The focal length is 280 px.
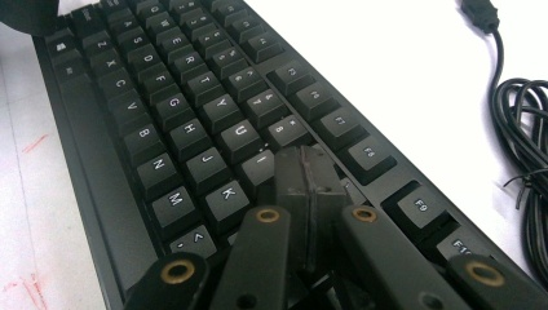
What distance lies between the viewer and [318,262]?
0.257 feet

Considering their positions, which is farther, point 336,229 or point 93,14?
point 93,14

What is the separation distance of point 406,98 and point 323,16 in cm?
8.8

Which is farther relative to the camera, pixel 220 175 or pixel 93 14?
pixel 93 14

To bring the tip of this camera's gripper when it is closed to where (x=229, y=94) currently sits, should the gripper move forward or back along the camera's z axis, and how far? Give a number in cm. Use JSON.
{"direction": "forward", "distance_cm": 3.2}

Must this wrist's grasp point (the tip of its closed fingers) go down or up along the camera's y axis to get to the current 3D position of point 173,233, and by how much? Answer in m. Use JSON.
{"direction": "down", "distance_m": 0.023}

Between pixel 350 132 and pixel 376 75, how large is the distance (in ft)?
0.224

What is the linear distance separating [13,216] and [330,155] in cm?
14.8

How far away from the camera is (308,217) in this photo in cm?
7.5

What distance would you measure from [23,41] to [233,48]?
6.20 inches

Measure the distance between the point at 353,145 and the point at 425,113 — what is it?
2.57 inches

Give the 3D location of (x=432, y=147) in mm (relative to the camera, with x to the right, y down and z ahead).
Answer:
(82, -3, 145)

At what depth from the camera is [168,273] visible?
0.055 metres

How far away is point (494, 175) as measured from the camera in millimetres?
136

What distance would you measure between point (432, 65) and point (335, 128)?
10.0 centimetres

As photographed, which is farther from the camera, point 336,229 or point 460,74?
point 460,74

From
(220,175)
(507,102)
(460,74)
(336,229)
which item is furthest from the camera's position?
(460,74)

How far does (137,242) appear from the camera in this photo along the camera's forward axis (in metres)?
0.105

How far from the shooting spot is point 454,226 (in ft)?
0.334

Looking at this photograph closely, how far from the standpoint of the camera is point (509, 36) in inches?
7.43

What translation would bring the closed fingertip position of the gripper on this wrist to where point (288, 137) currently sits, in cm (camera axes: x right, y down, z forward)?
(-0.2, -1.4, 1.0)

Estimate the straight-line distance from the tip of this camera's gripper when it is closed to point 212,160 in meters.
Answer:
0.035

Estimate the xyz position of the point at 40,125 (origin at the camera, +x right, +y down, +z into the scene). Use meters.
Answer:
(-0.131, -0.016, 0.157)

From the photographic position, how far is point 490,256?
0.089m

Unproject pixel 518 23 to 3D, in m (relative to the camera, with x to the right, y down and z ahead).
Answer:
(0.171, -0.091, 0.195)

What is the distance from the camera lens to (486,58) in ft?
0.584

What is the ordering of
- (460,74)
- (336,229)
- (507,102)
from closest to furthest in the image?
(336,229) < (507,102) < (460,74)
